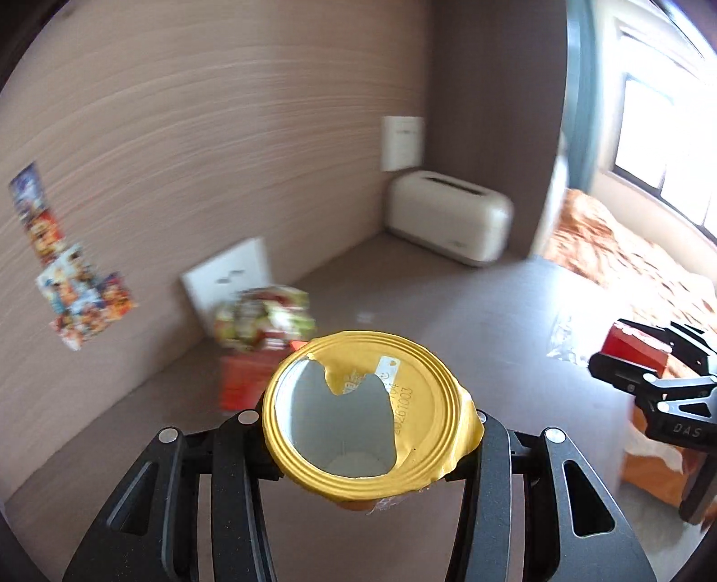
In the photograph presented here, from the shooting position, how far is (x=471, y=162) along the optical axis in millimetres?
380

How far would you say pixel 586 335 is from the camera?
26.6cm

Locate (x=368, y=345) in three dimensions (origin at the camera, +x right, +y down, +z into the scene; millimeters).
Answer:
(3, 18, 90)

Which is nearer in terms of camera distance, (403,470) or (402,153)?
(403,470)

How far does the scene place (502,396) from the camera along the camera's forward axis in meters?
0.22

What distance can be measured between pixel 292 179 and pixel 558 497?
30.7 centimetres

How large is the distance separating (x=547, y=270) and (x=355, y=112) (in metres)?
0.36

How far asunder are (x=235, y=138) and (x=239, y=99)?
3.7 cm

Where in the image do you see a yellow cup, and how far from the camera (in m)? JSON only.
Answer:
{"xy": [372, 415], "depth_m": 0.078}

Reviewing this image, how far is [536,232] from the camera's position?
0.36 m

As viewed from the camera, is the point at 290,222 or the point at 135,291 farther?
the point at 290,222

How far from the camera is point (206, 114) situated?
6.58 inches

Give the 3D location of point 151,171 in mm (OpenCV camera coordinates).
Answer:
(-160, -95, 156)

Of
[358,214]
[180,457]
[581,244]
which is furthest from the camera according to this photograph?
[581,244]

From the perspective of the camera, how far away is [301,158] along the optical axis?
0.26 metres

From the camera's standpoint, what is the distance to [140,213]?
164mm

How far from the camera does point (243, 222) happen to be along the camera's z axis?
0.818 ft

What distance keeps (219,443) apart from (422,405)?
0.06 metres
